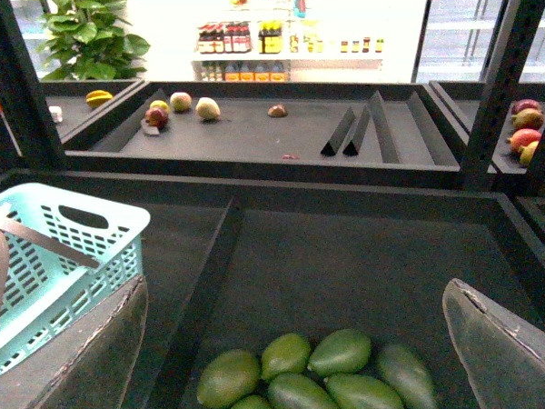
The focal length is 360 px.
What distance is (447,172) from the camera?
2.809ft

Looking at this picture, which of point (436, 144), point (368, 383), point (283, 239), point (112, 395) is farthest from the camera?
point (436, 144)

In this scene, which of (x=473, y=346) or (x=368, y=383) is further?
(x=368, y=383)

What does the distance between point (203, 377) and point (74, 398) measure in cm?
45.9

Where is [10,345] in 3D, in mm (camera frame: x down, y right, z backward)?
(136, -252, -338)

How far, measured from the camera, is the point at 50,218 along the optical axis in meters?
0.613

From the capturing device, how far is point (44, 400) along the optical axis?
0.059 meters

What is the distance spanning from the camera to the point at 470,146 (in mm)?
774

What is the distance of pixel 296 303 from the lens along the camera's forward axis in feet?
2.031

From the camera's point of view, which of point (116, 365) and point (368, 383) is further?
point (368, 383)

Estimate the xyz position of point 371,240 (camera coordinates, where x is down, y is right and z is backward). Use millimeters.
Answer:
(76, 209, -765)

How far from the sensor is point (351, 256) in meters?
0.723

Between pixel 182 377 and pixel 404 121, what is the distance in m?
1.149

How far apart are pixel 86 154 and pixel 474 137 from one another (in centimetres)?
95.1

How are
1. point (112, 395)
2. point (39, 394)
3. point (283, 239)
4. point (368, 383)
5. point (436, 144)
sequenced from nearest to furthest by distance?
point (39, 394)
point (112, 395)
point (368, 383)
point (283, 239)
point (436, 144)

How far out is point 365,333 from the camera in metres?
0.562

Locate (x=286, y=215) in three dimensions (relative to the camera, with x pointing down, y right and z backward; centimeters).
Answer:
(2.6, 3.2, -84.5)

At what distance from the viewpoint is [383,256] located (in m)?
0.723

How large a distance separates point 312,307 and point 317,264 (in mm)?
115

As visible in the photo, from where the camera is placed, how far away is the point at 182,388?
0.482 meters

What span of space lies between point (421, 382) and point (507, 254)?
386 mm

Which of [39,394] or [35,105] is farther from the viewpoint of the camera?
[35,105]

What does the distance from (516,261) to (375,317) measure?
0.312 m
